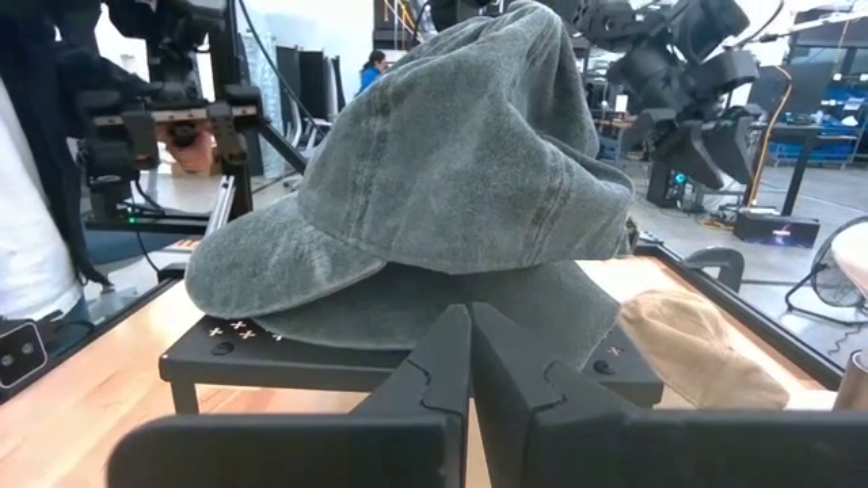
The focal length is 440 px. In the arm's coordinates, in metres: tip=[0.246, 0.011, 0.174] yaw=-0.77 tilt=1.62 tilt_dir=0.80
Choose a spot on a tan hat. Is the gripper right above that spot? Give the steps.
Tan hat: at (673, 324)
Spot straight below the gripper: below the picture
Error right in the picture ≈ 0.214 m
Error up in the picture ≈ 0.256 m
Picture right, in the arm's axes = (cos(yaw), sin(yaw)) = (cos(-0.77), sin(-0.77)) = (0.718, -0.696)
Picture up, in the arm's axes = (-sin(yaw), cos(yaw)) = (0.696, 0.718)
Move = error right · picture right + error up · picture up = 0.214 · (0.718, -0.696) + 0.256 · (0.696, 0.718) = (0.332, 0.035) m
Goal = tip + move = (0.246, 0.011) + (0.332, 0.035) = (0.578, 0.046) m
Length of the move = √(0.332² + 0.035²) = 0.334 m
Lined up (within 0.02 m)? 0.334 ≥ 0.02, so no
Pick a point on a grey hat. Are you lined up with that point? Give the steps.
Grey hat: at (456, 185)
Spot straight below the gripper: below the picture
Error right in the picture ≈ -0.002 m
Error up in the picture ≈ 0.067 m
Picture right, in the arm's axes = (cos(yaw), sin(yaw)) = (cos(-0.77), sin(-0.77)) = (0.718, -0.696)
Picture up, in the arm's axes = (-sin(yaw), cos(yaw)) = (0.696, 0.718)
Move = error right · picture right + error up · picture up = -0.002 · (0.718, -0.696) + 0.067 · (0.696, 0.718) = (0.045, 0.049) m
Goal = tip + move = (0.246, 0.011) + (0.045, 0.049) = (0.291, 0.060) m
Length of the move = √(0.045² + 0.049²) = 0.067 m
Lined up (within 0.02 m)? 0.067 ≥ 0.02, so no
